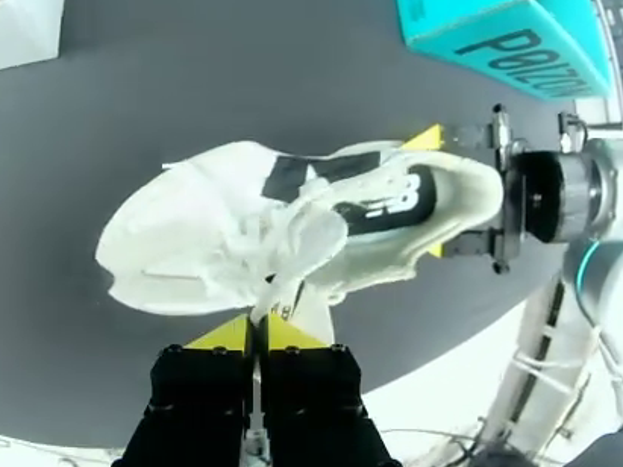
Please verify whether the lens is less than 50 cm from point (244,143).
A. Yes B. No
A
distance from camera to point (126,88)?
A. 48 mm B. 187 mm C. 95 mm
B
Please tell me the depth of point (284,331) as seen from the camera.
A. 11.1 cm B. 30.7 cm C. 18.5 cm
A
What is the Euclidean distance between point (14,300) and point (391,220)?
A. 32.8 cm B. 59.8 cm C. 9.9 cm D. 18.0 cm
A
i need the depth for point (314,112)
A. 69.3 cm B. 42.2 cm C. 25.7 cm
C
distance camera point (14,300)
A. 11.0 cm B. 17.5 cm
B
